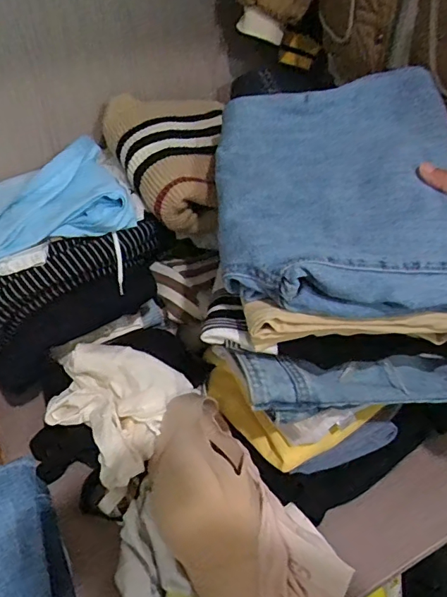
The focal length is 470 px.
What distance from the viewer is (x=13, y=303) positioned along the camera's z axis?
20.04 inches

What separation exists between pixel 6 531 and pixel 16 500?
25 millimetres

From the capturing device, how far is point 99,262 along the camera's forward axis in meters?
0.512

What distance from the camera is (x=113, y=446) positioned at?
492 millimetres

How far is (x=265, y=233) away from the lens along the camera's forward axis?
0.381m

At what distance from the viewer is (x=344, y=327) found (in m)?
0.375

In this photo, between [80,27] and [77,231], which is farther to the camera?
[80,27]

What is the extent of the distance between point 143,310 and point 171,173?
0.191 meters

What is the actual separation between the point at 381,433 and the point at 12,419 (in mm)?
481

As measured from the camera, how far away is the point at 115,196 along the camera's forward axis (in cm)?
50.7

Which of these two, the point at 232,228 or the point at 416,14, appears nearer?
the point at 232,228

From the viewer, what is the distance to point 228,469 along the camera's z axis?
1.345ft

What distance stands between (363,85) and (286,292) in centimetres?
25.1

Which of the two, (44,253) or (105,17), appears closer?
(44,253)

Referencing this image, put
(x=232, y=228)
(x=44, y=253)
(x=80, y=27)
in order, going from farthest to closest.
(x=80, y=27) → (x=44, y=253) → (x=232, y=228)

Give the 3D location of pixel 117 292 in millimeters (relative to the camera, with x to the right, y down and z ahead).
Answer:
(-118, -7, 525)

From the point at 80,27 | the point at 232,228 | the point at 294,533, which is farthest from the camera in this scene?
the point at 80,27

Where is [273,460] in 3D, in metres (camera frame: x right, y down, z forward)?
(0.052, 0.168, 0.489)

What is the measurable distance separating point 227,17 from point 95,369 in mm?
485

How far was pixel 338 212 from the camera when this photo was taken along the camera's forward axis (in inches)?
16.30

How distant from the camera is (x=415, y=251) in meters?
0.370

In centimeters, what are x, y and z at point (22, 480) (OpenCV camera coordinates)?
(-18.8, 17.1, 44.4)

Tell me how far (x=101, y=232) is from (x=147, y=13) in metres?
0.301
